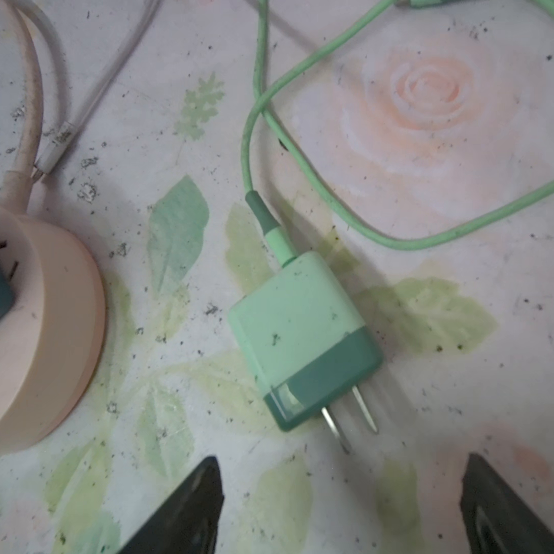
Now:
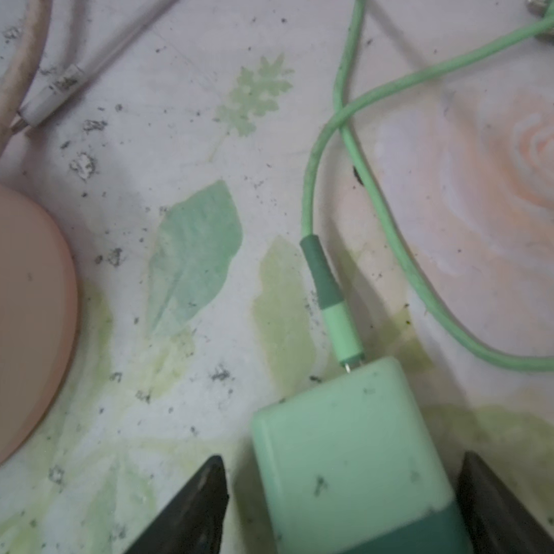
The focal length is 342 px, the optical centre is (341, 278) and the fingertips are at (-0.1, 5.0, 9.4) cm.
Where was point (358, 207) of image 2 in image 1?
[287, 167]
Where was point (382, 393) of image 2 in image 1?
[306, 272]
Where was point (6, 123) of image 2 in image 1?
[28, 174]
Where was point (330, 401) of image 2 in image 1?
[274, 286]
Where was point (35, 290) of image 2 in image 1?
[71, 277]
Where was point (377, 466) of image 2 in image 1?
[310, 318]
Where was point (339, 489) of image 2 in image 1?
[287, 337]
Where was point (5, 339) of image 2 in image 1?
[59, 310]
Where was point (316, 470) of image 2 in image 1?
[271, 330]
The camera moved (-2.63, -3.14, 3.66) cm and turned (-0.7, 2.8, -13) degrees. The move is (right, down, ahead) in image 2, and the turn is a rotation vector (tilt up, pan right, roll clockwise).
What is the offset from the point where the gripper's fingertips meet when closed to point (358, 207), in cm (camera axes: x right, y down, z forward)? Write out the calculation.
Same point in image 1: (287, 167)
Lens distortion: small
Corrected for the turn = (287, 167) rotated by (0.7, -2.8, 13) degrees = (297, 150)
Parallax in x = 297 - 358 = -61 px
Pixels from centre = 297 - 341 = -44 px
Depth = (focal length × move right - pixels from centre × move ahead) / parallax = (342 × (-2.63) - (-44) × 3.66) / (-61) = (-899.46 - (-161.04)) / (-61) = -738.42 / (-61) = 12.1 cm
Right of the camera ≈ 0.6 cm
Down from the camera ≈ -2.3 cm
Offset = (right, down, depth) - fingertips = (0.6, -2.3, 12.1) - (-0.1, 5.0, 9.4) = (0.7, -7.3, 2.7) cm
If I closed now, would that point be between the fingertips? no
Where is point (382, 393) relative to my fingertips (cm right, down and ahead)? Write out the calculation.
Same point in image 1: (306, 272)
Lens distortion: small
Corrected for the turn = (306, 272) rotated by (0.7, -2.8, 13) degrees = (292, 258)
Parallax in y = 258 - 393 = -135 px
Pixels from centre = 258 - 278 = -20 px
Depth = (focal length × move down - pixels from centre × move ahead) / parallax = (342 × (-3.14) - (-20) × 3.66) / (-135) = (-1073.88 - (-73.2)) / (-135) = -1000.68 / (-135) = 7.4 cm
Right of the camera ≈ 0.9 cm
Down from the camera ≈ 2.3 cm
Offset = (right, down, depth) - fingertips = (0.9, 2.3, 7.4) - (-0.1, 5.0, 9.4) = (1.0, -2.7, -2.0) cm
If I closed now, would that point be between the fingertips? no
